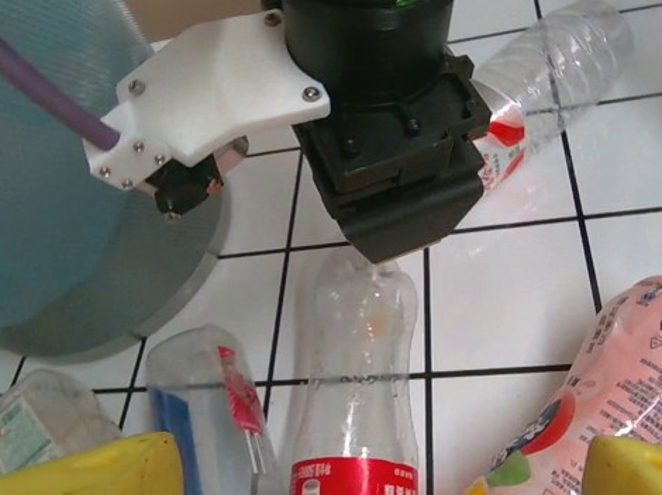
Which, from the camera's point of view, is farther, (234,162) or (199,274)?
(199,274)

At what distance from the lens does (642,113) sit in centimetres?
37.4

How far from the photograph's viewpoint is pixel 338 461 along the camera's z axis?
248 millimetres

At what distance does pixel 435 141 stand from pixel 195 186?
0.276ft

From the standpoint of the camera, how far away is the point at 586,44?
39.1 centimetres

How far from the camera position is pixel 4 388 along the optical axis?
41.3cm

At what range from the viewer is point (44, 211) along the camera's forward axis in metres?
0.295

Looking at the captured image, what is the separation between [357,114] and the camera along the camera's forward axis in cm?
19.2

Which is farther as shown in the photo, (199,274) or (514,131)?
(199,274)

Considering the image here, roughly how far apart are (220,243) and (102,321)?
9.8 centimetres

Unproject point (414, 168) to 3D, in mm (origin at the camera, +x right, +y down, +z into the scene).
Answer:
(29, -27, 190)

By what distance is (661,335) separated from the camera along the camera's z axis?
229mm

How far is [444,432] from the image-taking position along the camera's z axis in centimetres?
29.9

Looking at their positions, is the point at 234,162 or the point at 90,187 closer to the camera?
the point at 234,162

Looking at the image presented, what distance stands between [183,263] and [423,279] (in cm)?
16.3

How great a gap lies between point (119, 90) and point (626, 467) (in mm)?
187

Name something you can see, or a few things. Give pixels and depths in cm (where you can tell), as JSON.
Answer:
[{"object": "clear red-labelled bottle", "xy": [350, 386]}, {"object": "crushed blue-labelled bottle", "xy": [209, 428], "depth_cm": 32.2}, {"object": "pink bottle", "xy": [616, 370], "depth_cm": 23.3}]

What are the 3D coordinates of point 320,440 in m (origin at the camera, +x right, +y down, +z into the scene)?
(-0.005, 0.094, 0.269)
